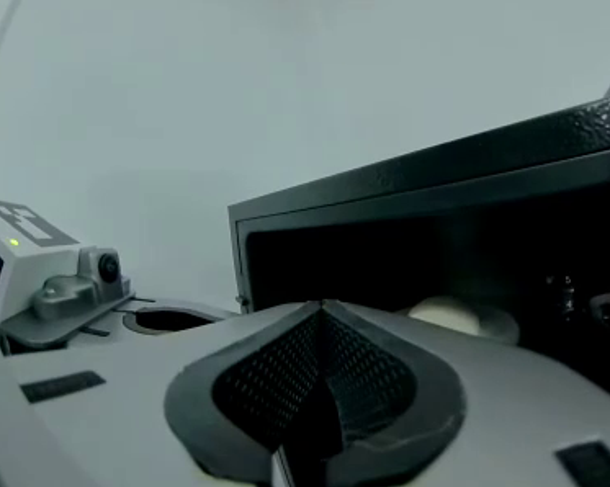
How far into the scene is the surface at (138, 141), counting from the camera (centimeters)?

45.1

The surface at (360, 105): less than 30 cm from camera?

No

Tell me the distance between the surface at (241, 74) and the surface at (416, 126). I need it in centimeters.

51.5

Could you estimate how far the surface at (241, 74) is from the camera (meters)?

0.599

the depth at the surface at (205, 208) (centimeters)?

55.2

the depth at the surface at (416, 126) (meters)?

0.527

